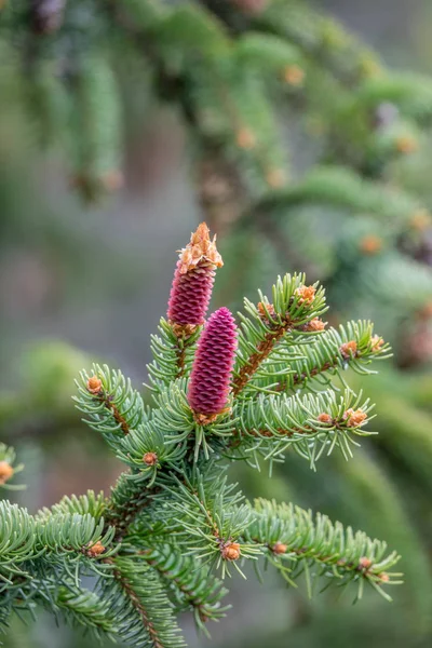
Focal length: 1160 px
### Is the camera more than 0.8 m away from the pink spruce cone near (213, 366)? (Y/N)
N

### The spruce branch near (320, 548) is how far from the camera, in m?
approx. 0.451 m

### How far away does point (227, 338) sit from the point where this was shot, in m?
approx. 0.400 m

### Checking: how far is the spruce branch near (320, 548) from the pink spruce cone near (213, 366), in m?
approx. 0.097 m

